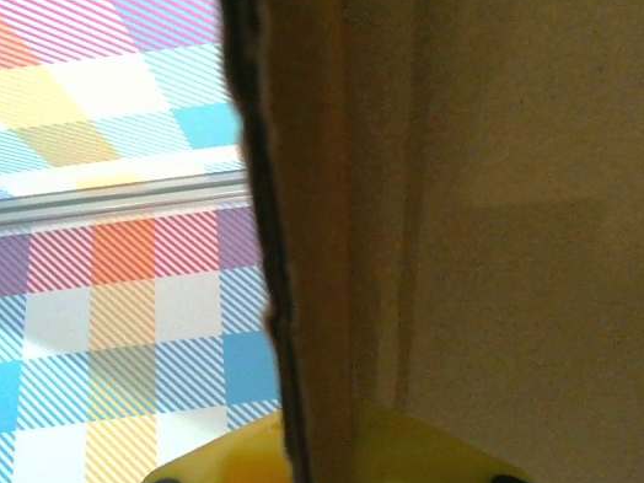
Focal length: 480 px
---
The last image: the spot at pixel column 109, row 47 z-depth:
43.1 cm
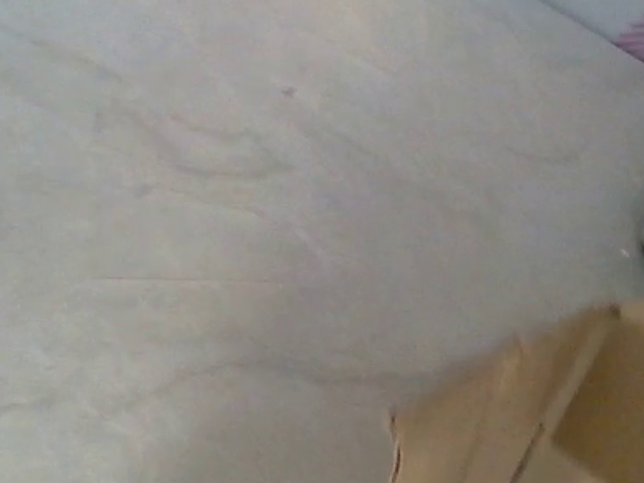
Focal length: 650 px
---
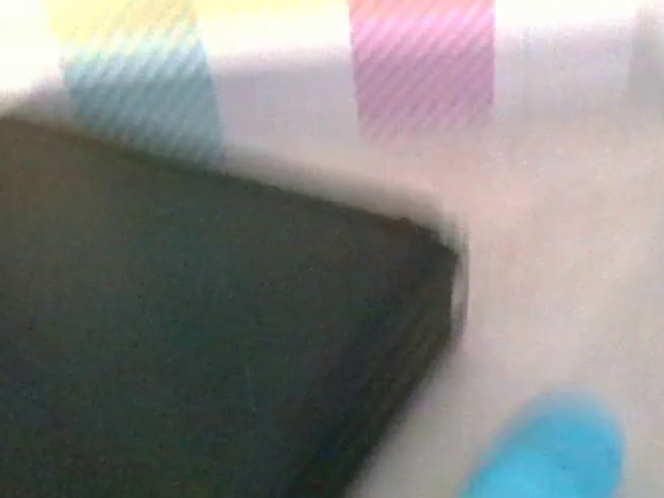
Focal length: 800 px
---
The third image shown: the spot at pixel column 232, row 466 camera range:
24.7 cm
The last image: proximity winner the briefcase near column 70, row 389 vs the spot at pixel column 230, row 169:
the briefcase near column 70, row 389
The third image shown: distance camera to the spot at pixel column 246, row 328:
29.5 cm
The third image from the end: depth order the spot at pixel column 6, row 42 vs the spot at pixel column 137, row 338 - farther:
the spot at pixel column 137, row 338
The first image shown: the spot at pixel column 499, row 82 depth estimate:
7.6 cm
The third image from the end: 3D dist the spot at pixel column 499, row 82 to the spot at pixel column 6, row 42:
47.3 cm
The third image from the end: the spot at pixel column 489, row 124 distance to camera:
7.9 cm
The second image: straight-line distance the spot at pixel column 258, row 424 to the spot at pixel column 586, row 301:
24.6 cm
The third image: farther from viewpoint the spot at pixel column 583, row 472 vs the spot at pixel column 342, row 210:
the spot at pixel column 342, row 210
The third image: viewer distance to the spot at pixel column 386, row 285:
30.6 cm
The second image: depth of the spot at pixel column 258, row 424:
31.8 cm
